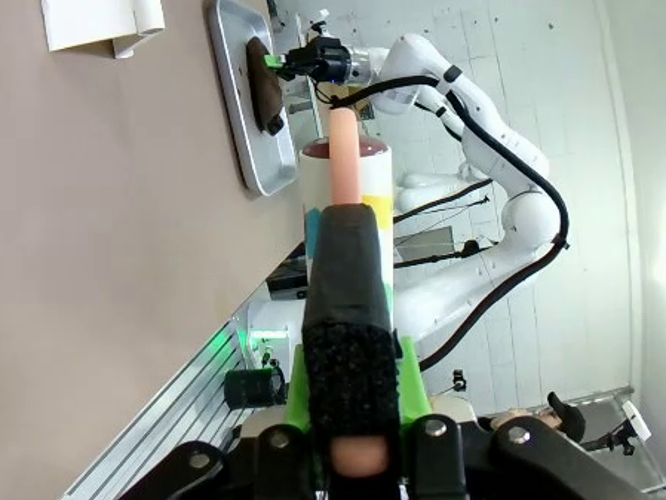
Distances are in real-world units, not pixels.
The estimated distance from the spot at pixel (266, 263) to the spot at pixel (555, 165) is 3.44m.
Between the spot at pixel (113, 487) and the spot at pixel (266, 263), the lens is nearest to the spot at pixel (113, 487).
Of the spot at pixel (645, 61) and the spot at pixel (558, 155), the one nearer the lens is the spot at pixel (645, 61).
Along the camera's viewing axis, the spot at pixel (555, 165) is 3.79m out.
Seen from the camera, the spot at pixel (157, 263) lies at a depth of 0.58m.
The estimated depth of the spot at pixel (269, 172) from the camera is 1.03m.
